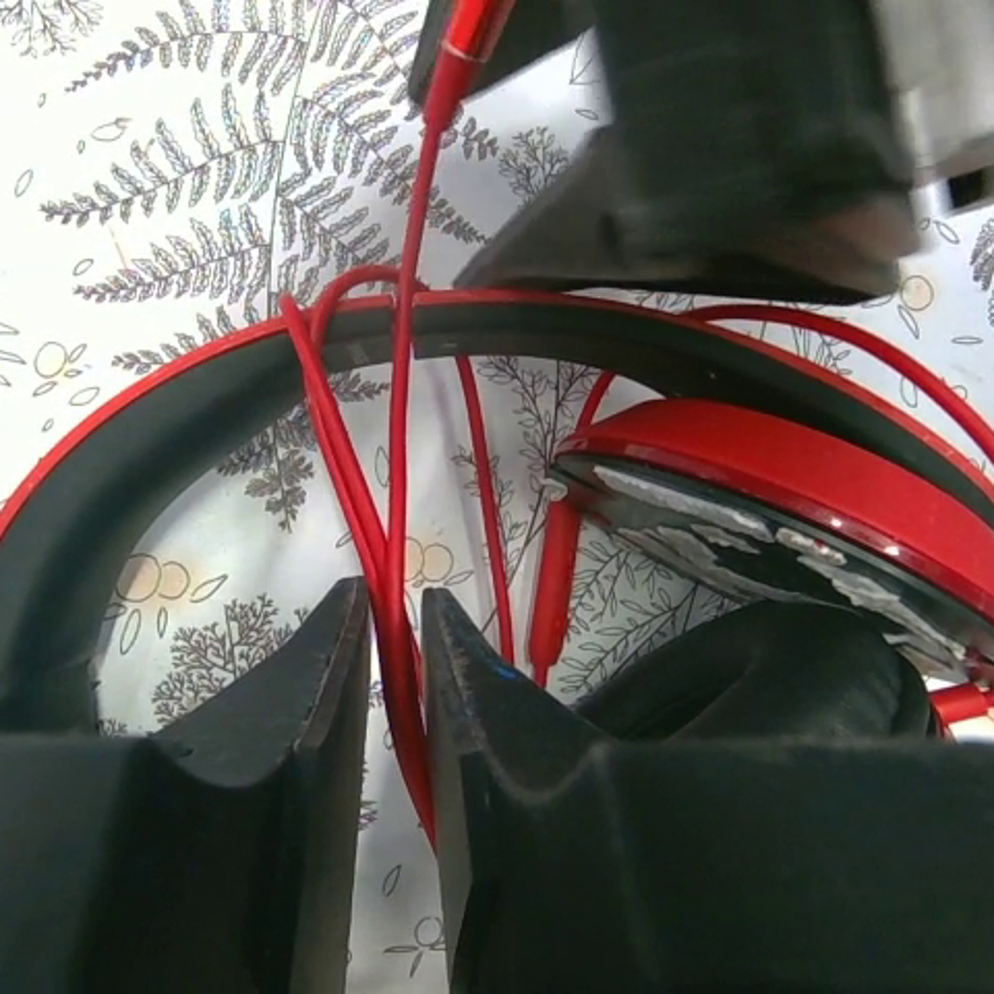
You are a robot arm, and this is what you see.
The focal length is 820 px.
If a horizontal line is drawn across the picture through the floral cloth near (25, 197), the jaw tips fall below it.
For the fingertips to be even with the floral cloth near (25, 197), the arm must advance 9 cm.
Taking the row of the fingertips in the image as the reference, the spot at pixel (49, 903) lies below it.
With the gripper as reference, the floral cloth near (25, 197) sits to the left.
